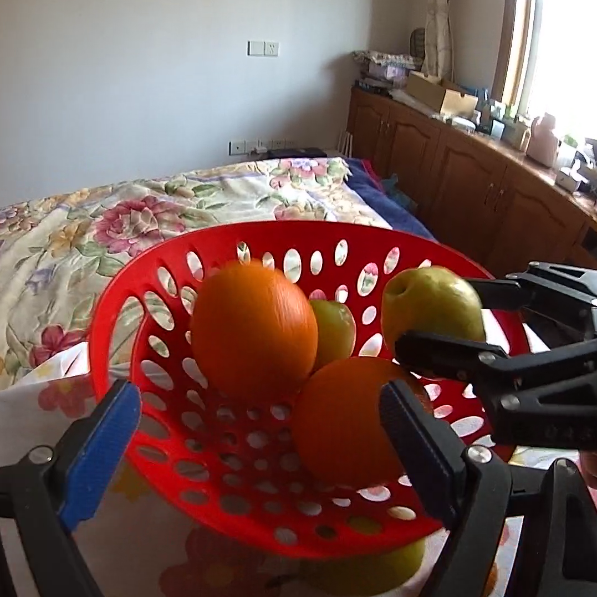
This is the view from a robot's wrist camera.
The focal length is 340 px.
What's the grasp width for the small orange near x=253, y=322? 0.073 metres
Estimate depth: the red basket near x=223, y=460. 0.175 metres
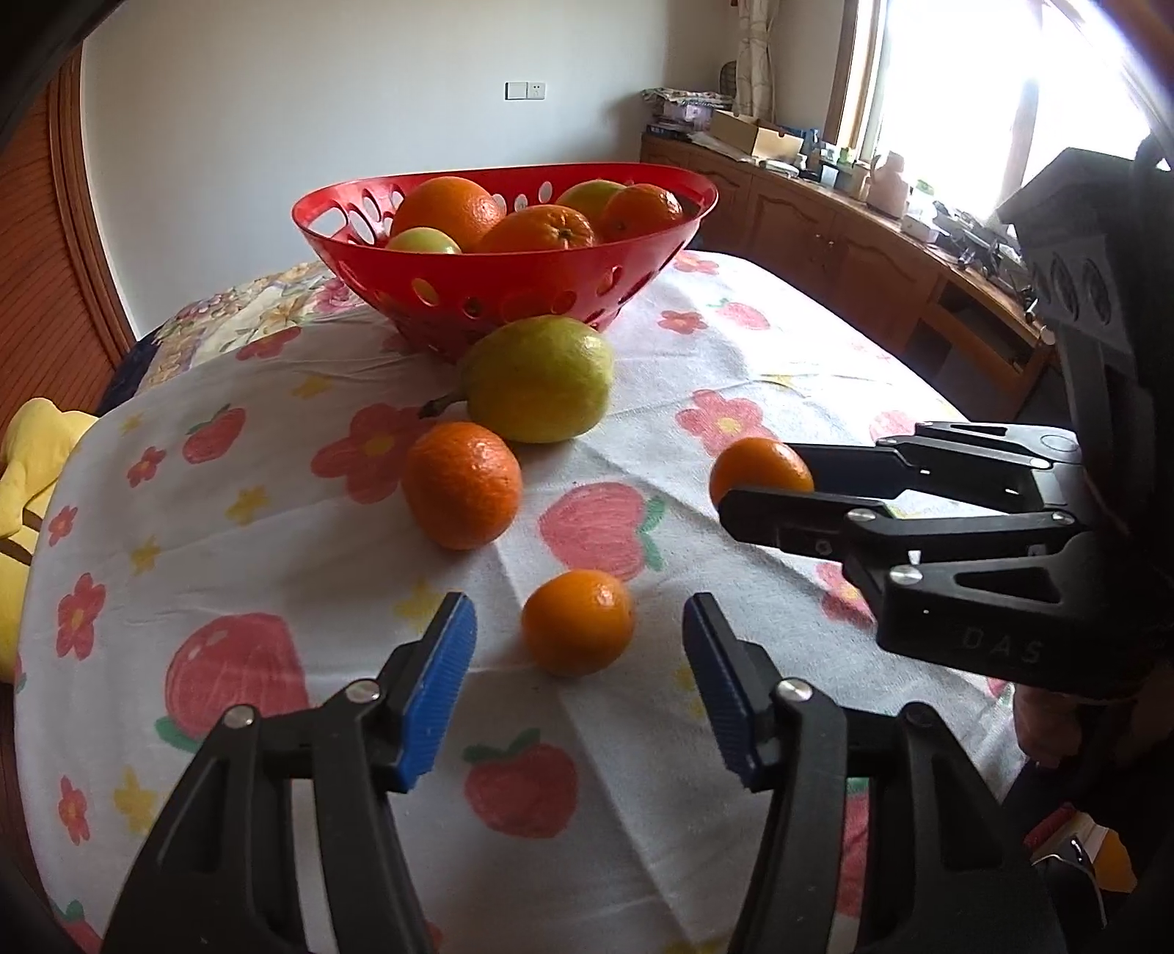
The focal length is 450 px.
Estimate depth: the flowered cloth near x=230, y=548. 0.156 metres
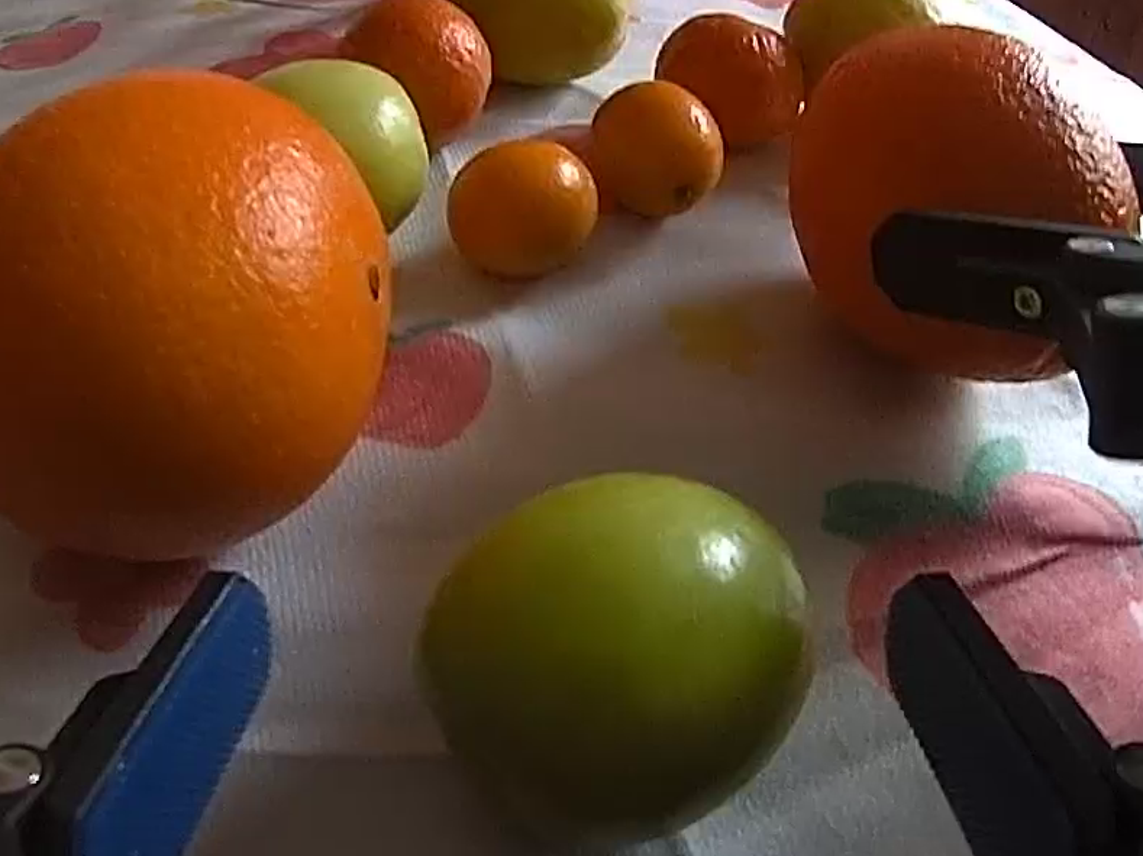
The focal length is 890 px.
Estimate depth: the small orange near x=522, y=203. 0.198 metres
